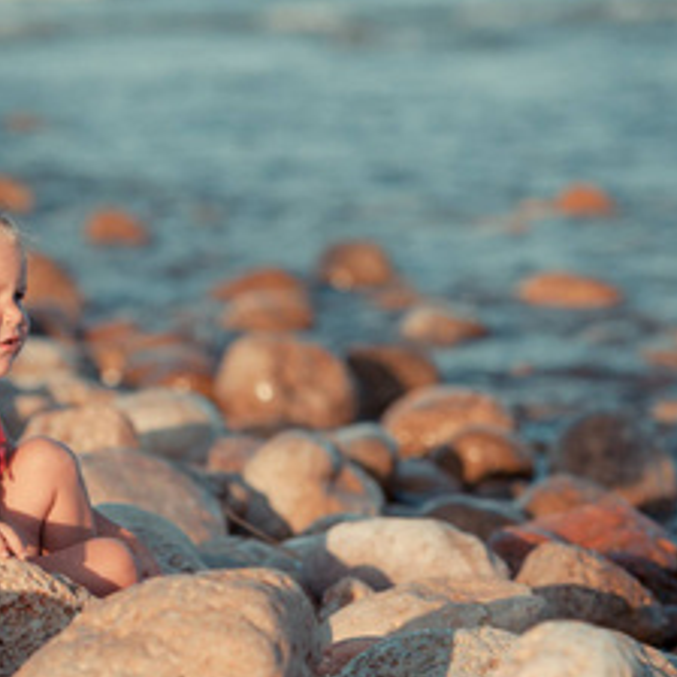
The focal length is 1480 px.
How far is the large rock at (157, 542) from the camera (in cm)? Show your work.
Edges: (96, 506), (205, 568)
Actual size ~ 34.8 cm
Apparent size = sqrt((205 - 96)**2 + (568 - 506)**2) = 125 px
Distance from the camera = focal length * actual size / apparent size = 1480 * 34.8 / 125 = 412.0 cm
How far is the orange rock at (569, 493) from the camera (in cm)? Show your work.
Edges: (522, 510), (599, 484)
Actual size ~ 30.2 cm
Apparent size = sqrt((599 - 522)**2 + (510 - 484)**2) = 81 px
Distance from the camera = focal length * actual size / apparent size = 1480 * 30.2 / 81 = 551.8 cm
